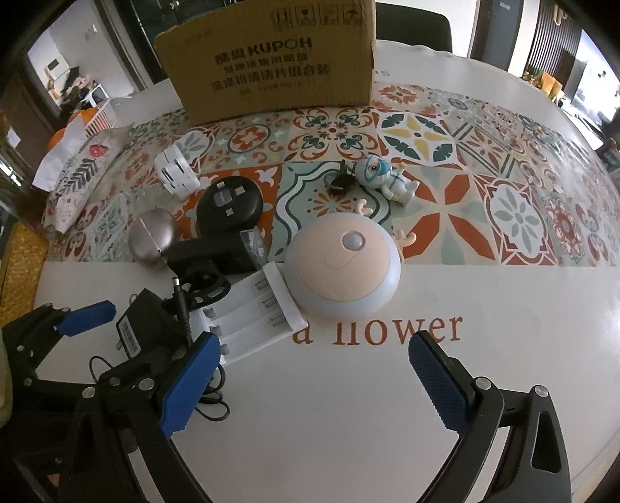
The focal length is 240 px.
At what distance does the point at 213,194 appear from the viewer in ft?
0.55

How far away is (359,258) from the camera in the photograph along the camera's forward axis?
0.427 ft

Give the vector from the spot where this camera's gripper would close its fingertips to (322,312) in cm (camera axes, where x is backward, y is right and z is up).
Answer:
(-0.6, 0.4, 1.0)

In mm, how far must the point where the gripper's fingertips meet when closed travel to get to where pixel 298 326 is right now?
16

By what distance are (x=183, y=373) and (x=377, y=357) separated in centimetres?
11.3

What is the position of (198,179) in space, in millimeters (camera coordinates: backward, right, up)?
(-203, -113, 85)

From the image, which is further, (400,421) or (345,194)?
(345,194)

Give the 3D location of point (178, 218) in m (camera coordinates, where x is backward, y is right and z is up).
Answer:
(-0.201, -0.131, 0.046)

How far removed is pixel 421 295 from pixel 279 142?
198 mm

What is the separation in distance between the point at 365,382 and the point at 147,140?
0.44 metres

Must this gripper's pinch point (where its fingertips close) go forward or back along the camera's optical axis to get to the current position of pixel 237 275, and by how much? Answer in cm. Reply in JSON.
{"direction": "forward", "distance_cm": 3.4}

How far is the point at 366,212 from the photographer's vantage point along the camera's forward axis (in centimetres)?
18.0

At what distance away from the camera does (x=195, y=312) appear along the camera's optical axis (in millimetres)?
146

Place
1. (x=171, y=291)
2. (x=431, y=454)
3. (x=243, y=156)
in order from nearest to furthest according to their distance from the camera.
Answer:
1. (x=431, y=454)
2. (x=171, y=291)
3. (x=243, y=156)

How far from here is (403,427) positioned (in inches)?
4.77

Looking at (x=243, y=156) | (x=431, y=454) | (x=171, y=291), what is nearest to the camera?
(x=431, y=454)

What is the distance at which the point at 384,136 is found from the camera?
0.698ft

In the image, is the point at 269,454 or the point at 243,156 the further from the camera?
the point at 243,156

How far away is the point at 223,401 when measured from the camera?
138 millimetres

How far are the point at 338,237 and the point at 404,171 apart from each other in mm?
112

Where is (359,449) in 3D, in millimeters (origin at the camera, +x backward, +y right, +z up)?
(-119, 30, -119)

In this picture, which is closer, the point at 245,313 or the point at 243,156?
the point at 245,313

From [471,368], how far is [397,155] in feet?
0.63

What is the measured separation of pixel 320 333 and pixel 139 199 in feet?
0.85

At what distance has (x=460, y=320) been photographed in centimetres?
14.2

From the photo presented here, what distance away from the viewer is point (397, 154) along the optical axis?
20.1 cm

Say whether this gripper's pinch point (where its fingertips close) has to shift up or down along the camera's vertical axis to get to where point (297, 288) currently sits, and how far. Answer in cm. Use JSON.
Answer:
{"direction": "up", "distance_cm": 2.4}
